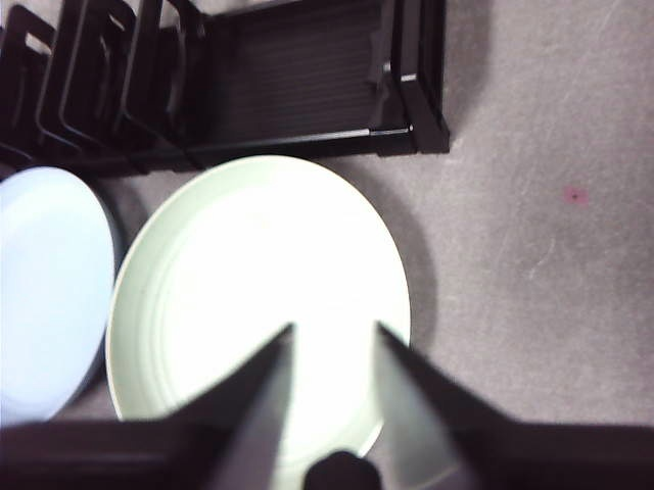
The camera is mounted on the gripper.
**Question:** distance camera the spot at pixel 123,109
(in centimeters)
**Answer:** 27 cm

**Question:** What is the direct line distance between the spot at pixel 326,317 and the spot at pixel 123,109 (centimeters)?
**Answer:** 17 cm

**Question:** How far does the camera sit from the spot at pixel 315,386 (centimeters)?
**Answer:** 27 cm

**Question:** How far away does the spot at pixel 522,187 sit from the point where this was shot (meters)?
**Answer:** 0.25 m

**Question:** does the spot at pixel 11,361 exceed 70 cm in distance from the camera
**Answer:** no

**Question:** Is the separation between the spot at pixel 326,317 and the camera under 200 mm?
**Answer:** no

